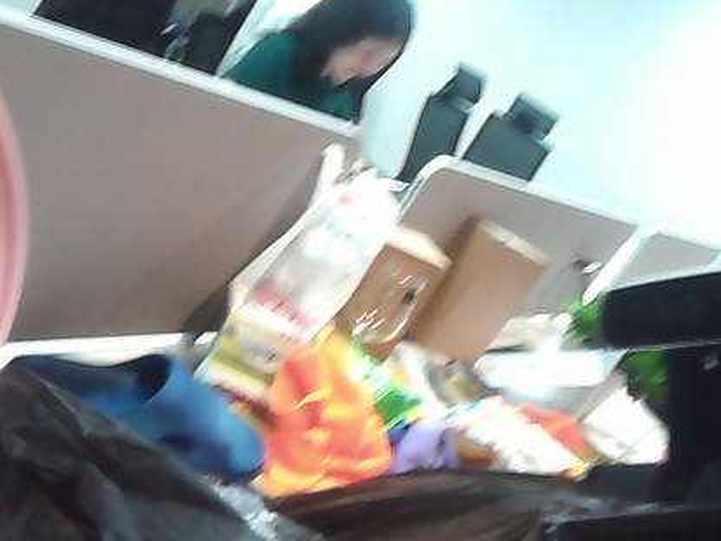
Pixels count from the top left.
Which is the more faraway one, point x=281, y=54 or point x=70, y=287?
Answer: point x=281, y=54
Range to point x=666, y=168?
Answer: roughly 172.5 in
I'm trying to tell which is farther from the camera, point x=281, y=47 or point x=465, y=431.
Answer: point x=281, y=47
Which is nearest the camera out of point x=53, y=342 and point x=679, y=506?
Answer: point x=679, y=506
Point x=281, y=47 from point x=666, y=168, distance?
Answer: roughly 121.2 in
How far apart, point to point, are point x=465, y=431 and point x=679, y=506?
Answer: roughly 32.2 in
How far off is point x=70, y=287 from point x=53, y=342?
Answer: roughly 3.0 in
